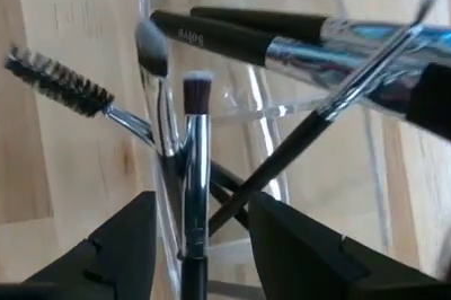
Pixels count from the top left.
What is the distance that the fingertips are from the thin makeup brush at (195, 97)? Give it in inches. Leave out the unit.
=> 1.3
